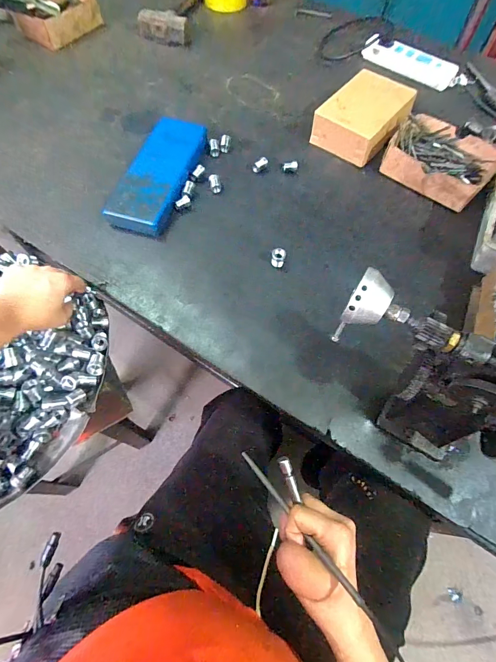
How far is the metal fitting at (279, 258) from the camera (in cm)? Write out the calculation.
Edge pixels: (278, 247), (278, 269)
True size ≈ 3.2 cm
Size in pixels = 269 - 247 = 22 px
Focal length ≈ 340 px
Distance from the camera = focal length · true size / size in pixels = 340 · 3.2 / 22 = 49.5 cm
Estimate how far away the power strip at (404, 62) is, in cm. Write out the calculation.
Edge pixels: (364, 44), (455, 81)
True size ≈ 21.2 cm
Size in pixels = √((455 - 364)² + (81 - 44)²) = 98 px
Distance from the camera = focal length · true size / size in pixels = 340 · 21.2 / 98 = 73.6 cm
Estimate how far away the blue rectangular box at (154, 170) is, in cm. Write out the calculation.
Edge pixels: (182, 120), (128, 231)
True size ≈ 20.7 cm
Size in pixels = √((182 - 128)² + (231 - 120)²) = 123 px
Distance from the camera = focal length · true size / size in pixels = 340 · 20.7 / 123 = 57.2 cm
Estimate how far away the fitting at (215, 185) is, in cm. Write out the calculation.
Edge pixels: (212, 174), (217, 194)
True size ≈ 3.5 cm
Size in pixels = √((217 - 212)² + (194 - 174)²) = 21 px
Distance from the camera = focal length · true size / size in pixels = 340 · 3.5 / 21 = 56.7 cm
